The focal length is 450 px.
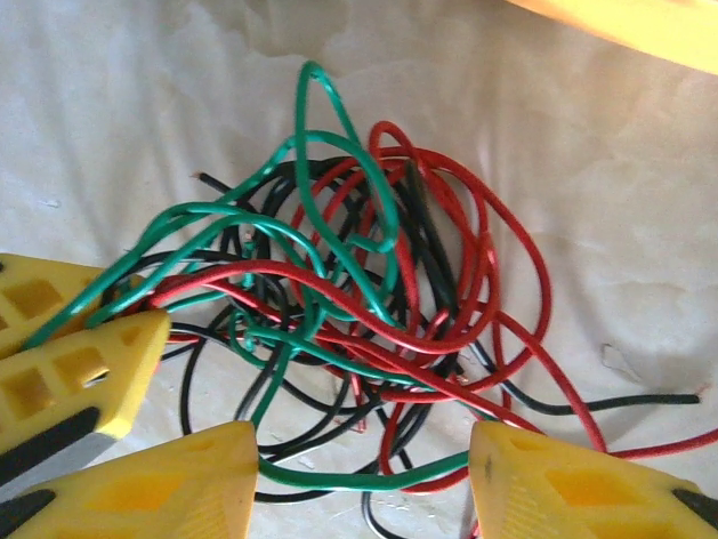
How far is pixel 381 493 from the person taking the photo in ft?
0.59

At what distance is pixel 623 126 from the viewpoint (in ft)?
0.46

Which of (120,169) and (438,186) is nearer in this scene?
(438,186)

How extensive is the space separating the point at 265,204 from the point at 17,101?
124 mm

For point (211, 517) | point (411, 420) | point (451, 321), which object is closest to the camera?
point (211, 517)

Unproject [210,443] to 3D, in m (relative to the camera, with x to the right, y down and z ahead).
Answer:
(-0.026, 0.031, 0.078)

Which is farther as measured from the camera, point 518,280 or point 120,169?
point 120,169

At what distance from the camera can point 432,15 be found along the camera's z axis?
147 mm

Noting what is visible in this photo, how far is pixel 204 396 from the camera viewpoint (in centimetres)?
19.1

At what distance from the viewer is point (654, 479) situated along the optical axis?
6.6 centimetres

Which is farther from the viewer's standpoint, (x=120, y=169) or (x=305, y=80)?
(x=120, y=169)

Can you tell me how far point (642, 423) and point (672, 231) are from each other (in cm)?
6.6

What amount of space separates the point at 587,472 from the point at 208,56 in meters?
0.17

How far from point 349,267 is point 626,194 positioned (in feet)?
0.30

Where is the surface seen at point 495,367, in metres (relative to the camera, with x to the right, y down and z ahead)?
(0.048, 0.034, 0.158)

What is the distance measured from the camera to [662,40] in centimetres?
12.6

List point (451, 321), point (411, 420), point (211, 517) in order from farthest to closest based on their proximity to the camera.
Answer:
point (411, 420) > point (451, 321) > point (211, 517)

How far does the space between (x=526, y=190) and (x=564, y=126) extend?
0.89 inches

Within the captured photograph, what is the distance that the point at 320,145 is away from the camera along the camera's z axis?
0.16 meters

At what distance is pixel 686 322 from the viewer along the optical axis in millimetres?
144

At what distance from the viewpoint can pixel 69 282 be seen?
121mm

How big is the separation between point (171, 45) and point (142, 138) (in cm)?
3.7

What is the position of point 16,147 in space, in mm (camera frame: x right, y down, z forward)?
(-147, -52, 192)
